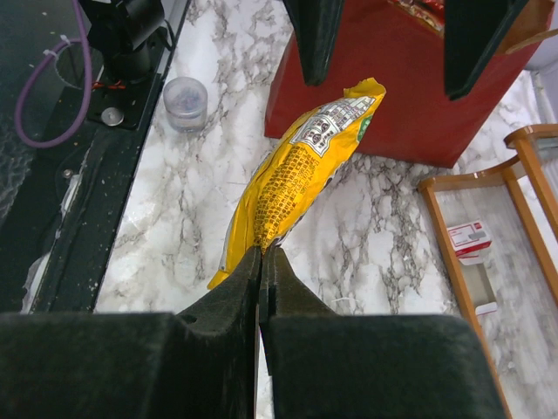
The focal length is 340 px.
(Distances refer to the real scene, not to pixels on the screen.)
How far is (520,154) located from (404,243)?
0.187 meters

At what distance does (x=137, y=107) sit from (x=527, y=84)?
77.0 cm

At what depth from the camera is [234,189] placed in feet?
1.595

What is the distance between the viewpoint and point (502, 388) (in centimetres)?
46.3

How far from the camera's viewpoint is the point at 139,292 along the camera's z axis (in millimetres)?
413

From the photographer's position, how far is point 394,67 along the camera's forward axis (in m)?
0.367

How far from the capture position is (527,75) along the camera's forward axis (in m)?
0.726

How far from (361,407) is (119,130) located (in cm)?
52.7

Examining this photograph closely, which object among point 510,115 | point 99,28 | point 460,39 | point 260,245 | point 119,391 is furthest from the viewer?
point 510,115

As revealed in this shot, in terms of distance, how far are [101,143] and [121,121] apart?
0.041 m

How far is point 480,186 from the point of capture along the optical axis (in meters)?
0.573

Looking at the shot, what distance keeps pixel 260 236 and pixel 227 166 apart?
369 mm

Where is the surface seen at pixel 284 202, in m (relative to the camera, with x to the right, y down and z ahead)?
(0.002, -0.004, 0.147)

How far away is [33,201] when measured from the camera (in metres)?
0.423

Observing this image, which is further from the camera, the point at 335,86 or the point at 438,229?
the point at 438,229

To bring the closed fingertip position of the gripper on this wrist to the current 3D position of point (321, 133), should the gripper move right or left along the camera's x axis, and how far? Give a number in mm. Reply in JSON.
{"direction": "right", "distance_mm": 25}

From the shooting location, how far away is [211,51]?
0.567 meters

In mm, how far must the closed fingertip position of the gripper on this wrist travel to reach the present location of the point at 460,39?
151

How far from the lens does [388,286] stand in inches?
18.97

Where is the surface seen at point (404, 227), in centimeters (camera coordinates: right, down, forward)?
(18.8, 2.5, 52.1)

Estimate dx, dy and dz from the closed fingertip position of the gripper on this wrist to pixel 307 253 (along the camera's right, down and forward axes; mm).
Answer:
(44, 40, 326)

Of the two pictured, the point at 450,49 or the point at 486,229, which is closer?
the point at 450,49

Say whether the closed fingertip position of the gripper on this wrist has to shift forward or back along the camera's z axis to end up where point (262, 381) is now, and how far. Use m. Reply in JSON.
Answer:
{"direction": "back", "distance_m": 0.092}

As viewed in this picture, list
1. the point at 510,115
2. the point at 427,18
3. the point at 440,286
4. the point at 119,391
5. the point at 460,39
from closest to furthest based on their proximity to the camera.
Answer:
the point at 119,391, the point at 460,39, the point at 427,18, the point at 440,286, the point at 510,115

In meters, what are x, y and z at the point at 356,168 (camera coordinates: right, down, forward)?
(0.119, -0.068, 0.542)

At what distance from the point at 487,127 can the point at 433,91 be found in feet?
1.082

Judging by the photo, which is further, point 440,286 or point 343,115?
point 440,286
